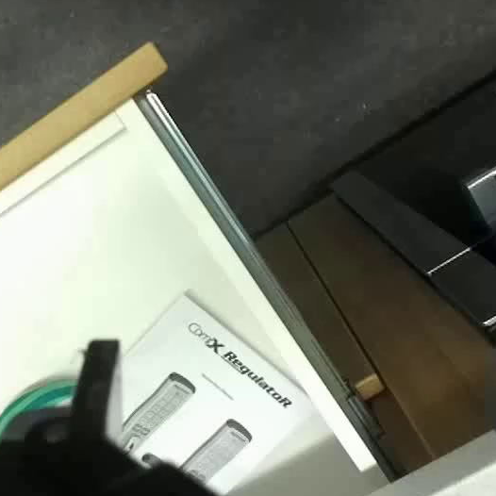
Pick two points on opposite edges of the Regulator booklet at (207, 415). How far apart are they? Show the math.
True size: about 14.8 cm
Edge pixels: (129, 351), (262, 460)
Size in pixels = sqrt((262 - 129)^2 + (460 - 351)^2) = 172 px
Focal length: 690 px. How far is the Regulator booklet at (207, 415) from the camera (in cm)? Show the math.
Depth = focal length * true size / size in pixels = 690 * 14.8 / 172 = 59.4 cm
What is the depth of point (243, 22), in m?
1.194
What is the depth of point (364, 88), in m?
1.224
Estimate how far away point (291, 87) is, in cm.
122.8
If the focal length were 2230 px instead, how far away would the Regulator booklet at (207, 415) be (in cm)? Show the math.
Depth = focal length * true size / size in pixels = 2230 * 14.8 / 172 = 191.9 cm
